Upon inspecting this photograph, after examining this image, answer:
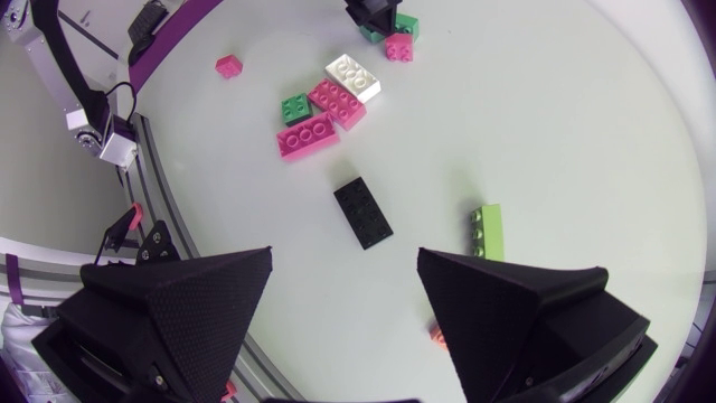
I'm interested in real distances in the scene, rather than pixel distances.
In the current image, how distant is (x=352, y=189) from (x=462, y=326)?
0.181 m

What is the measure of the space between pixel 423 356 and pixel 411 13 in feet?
1.425

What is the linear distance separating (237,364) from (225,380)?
0.197m

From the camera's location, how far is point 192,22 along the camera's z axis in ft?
1.469

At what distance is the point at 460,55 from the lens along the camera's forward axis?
0.271m

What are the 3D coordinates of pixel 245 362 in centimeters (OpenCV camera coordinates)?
(-10.8, 18.2, 20.6)

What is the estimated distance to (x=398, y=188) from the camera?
25.2cm

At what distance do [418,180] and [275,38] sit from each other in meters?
0.313

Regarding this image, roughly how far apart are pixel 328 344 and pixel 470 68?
14.00 inches

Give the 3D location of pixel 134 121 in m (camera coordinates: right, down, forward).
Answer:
(-0.408, -0.128, 0.346)

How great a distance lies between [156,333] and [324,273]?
0.218m

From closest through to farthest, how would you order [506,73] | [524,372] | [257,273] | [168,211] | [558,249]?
[524,372] < [257,273] < [558,249] < [506,73] < [168,211]

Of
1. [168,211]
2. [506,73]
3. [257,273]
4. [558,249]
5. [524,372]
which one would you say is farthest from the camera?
[168,211]

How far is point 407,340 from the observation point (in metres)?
0.215

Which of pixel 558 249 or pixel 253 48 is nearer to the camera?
pixel 558 249

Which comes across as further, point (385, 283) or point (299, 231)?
point (299, 231)

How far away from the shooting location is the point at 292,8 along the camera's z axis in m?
0.359

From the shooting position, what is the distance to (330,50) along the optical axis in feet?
1.026

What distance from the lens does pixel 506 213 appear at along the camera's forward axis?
22.2 centimetres

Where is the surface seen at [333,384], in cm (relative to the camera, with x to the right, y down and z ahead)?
(-1.6, 21.3, 21.7)

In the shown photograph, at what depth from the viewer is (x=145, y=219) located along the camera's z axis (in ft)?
0.910

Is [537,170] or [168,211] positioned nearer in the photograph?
[537,170]

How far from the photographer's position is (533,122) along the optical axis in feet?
0.763
